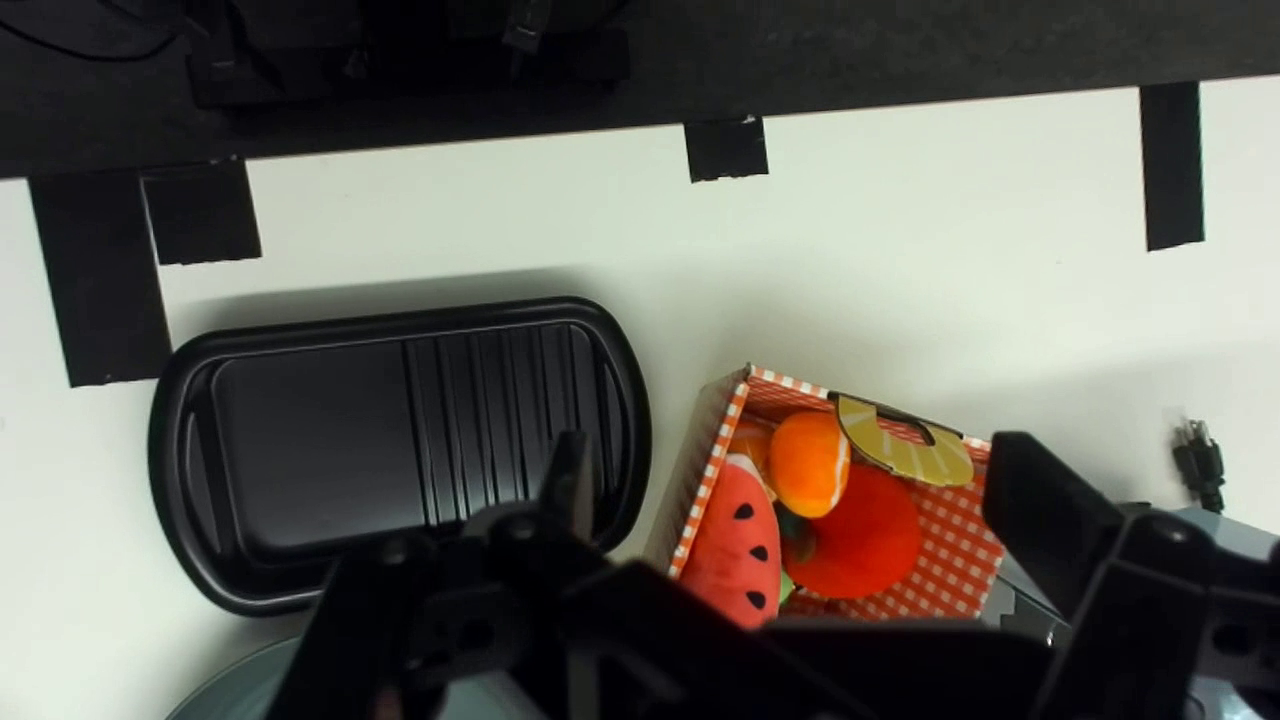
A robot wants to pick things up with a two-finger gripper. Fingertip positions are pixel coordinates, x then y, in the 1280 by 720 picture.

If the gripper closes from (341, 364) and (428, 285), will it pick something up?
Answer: No

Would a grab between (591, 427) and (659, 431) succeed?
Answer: No

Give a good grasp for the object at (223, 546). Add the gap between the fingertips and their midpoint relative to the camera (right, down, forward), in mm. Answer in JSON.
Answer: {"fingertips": [[399, 292], [407, 354]], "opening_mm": 35, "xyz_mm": [-133, -21, 407]}

